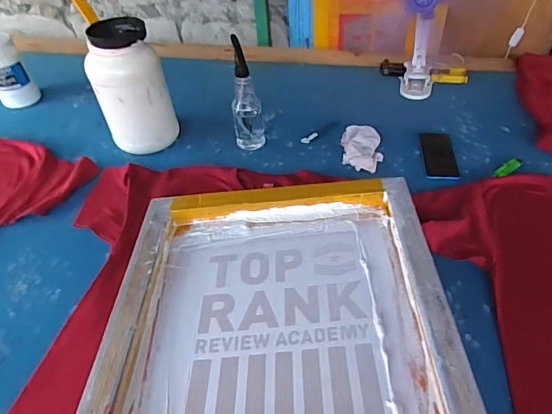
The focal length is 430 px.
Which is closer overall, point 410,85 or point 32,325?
point 32,325

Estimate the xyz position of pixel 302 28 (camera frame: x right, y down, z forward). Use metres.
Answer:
(0.101, -0.641, 1.540)

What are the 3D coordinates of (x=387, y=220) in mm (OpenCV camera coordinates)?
(194, 23, 720)

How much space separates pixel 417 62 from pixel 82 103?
0.941 meters

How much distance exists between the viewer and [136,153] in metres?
1.055

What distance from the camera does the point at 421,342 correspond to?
1.791 ft

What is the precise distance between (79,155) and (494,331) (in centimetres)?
96.1

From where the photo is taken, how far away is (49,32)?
1.717 m

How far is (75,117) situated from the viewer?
1.235 metres

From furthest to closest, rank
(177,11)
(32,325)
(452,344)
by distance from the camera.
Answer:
(177,11) → (32,325) → (452,344)

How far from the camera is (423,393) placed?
1.638 feet

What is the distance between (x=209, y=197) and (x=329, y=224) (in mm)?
224

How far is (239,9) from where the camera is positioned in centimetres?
155.1

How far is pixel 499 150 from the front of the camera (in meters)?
0.989

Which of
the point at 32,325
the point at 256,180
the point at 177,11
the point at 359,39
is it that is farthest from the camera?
the point at 177,11

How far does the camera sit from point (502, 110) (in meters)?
1.114

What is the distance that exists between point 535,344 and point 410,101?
29.42 inches

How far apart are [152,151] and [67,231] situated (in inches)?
10.91

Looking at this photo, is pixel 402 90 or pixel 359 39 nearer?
pixel 402 90

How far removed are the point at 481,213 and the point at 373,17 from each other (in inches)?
34.91

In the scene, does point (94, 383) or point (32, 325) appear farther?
point (32, 325)

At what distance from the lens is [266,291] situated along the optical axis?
65.3 cm

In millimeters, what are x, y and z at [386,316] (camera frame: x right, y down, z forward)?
(157, 154, 585)
